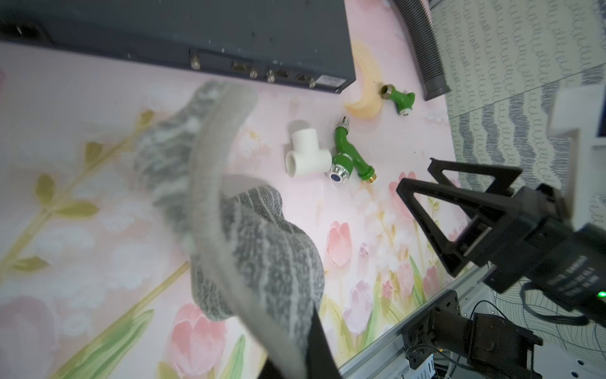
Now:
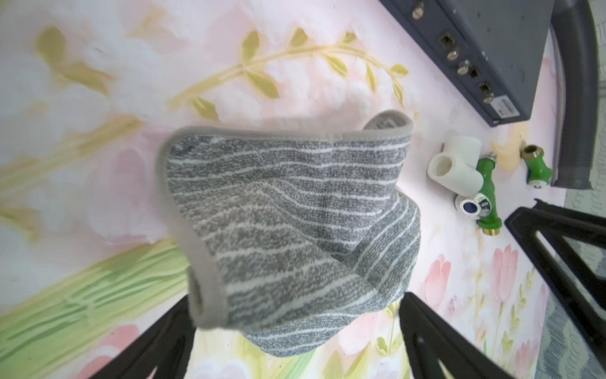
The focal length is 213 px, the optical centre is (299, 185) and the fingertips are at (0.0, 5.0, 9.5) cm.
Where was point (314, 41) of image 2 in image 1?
[111, 143]
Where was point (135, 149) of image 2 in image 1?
out of view
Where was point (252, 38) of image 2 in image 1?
[44, 182]
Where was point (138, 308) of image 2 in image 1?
out of view
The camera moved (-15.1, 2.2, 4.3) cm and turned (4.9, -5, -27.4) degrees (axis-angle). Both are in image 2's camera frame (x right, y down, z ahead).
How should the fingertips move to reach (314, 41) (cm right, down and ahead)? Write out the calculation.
Match in image 1: (111, 143)
Lens distortion: small
Corrected for the turn = (111, 143) rotated by (-4.9, 5, 27.4) degrees = (177, 93)
Parallax in x = 177 − 314 = -137 px
Pixels from centre = 177 − 299 = -122 px
Depth = (focal length × move right − pixels from centre × move ahead) ÷ parallax = (213 × (-15.1) − (-122) × 4.3) ÷ (-137) = (-3216.3 − (-524.6)) ÷ (-137) = -2691.7 ÷ (-137) = 19.6 cm
Right of the camera ≈ 1.4 cm
Down from the camera ≈ -12.4 cm
From the fingertips = (right, down, depth) − fingertips = (1.4, -12.4, 19.6) − (0.0, 5.0, 9.5) = (1.4, -17.4, 10.1) cm
Between the fingers? no
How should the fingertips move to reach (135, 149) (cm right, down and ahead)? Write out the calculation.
Match in image 1: out of view, so can't triangulate
Estimated depth ≈ 13.8 cm
Right of the camera ≈ -10.7 cm
Down from the camera ≈ -2.2 cm
From the fingertips = (right, down, depth) − fingertips = (-10.7, -2.2, 13.8) − (0.0, 5.0, 9.5) = (-10.7, -7.2, 4.3) cm
Between the fingers? no
